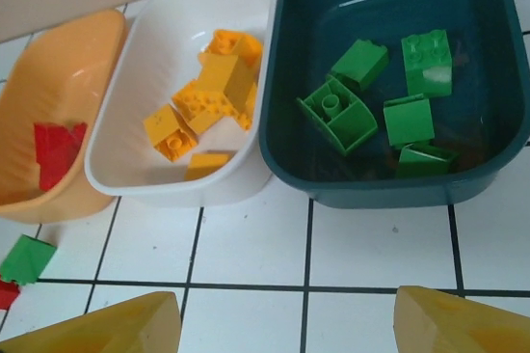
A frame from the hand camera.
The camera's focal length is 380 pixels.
the green brick at pixel (x=22, y=266) width estimate ... 34 mm
